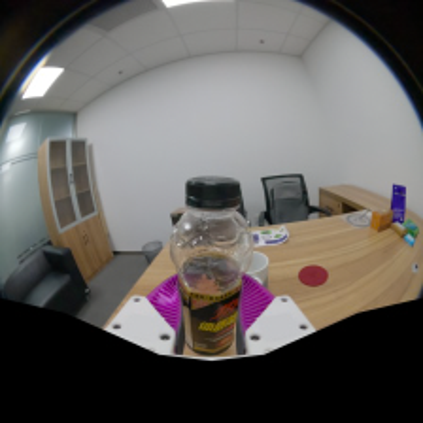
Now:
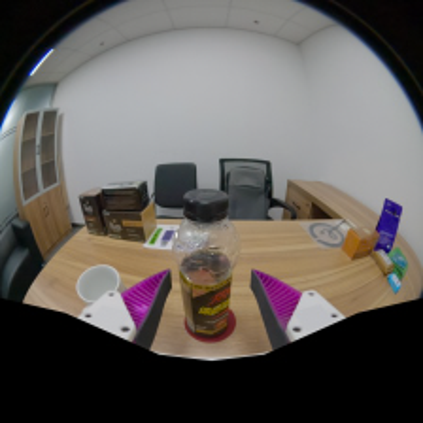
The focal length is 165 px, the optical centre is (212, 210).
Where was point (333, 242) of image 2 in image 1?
[364, 224]
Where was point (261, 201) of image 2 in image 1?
[301, 209]
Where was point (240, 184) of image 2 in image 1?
[283, 197]
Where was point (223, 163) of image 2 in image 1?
[265, 181]
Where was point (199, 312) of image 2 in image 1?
moved
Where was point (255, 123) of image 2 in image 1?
[283, 142]
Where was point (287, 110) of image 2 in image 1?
[306, 125]
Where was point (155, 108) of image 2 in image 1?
[192, 137]
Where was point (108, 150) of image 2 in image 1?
[151, 179]
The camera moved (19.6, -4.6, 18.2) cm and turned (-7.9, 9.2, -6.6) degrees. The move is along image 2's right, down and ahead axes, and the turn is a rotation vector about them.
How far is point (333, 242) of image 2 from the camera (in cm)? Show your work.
Same point in image 1: (364, 224)
Lens distortion: too large to triangulate
Estimated depth ≈ 44.2 cm
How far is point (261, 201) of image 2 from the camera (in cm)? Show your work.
Same point in image 1: (301, 209)
Lens distortion: too large to triangulate
Estimated depth ≈ 114.7 cm
